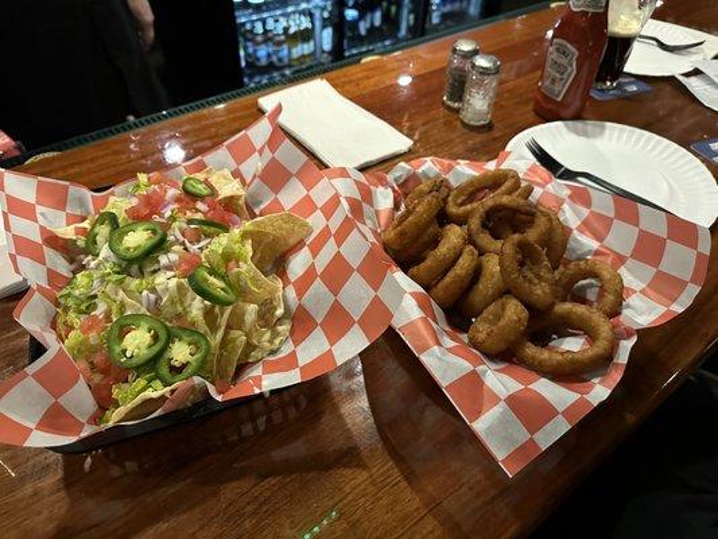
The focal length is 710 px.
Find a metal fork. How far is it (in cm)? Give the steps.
Position in the image: (582, 175)
Opposite edges: (527, 147), (670, 212)
Size in the image = sqrt((670 - 527)**2 + (212 - 147)**2) = 157 px
True size ~ 18.2 cm
Distance = focal length * true size / size in the image = 710 * 18.2 / 157 = 82.3 cm
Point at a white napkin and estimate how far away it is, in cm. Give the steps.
Position in the image: (334, 125)
Opposite edges: (263, 96), (403, 152)
Size in the image = sqrt((403 - 263)**2 + (152 - 96)**2) = 151 px
True size ~ 18.9 cm
Distance = focal length * true size / size in the image = 710 * 18.9 / 151 = 88.9 cm
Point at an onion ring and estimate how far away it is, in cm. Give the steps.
Position in the image: (567, 357)
Opposite edges: (516, 355), (612, 329)
Size in the image = sqrt((612 - 516)**2 + (355 - 329)**2) = 99 px
True size ~ 8.1 cm
Distance = focal length * true size / size in the image = 710 * 8.1 / 99 = 58.1 cm
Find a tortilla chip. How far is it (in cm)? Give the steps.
Position in the image: (143, 404)
Opposite edges: (108, 423), (183, 382)
Size in the image = sqrt((183 - 108)**2 + (423 - 382)**2) = 85 px
True size ~ 6.3 cm
Distance = focal length * true size / size in the image = 710 * 6.3 / 85 = 52.6 cm
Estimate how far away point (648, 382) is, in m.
0.61
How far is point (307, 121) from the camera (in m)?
0.90
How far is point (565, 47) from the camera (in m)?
0.88
